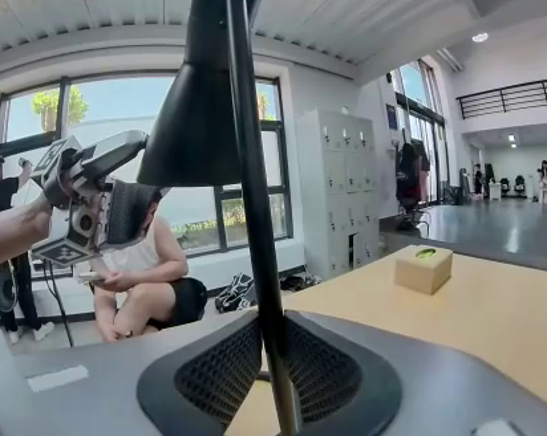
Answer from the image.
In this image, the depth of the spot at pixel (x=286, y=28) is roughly 1.70m.
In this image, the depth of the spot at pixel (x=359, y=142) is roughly 2.10m.
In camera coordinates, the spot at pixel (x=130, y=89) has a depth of 1.67m.
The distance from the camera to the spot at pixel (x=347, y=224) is 2.10m.
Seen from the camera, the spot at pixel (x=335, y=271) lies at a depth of 2.09m.
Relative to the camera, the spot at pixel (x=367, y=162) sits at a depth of 2.17m.
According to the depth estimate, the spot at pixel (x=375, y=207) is 2.28m from the camera.
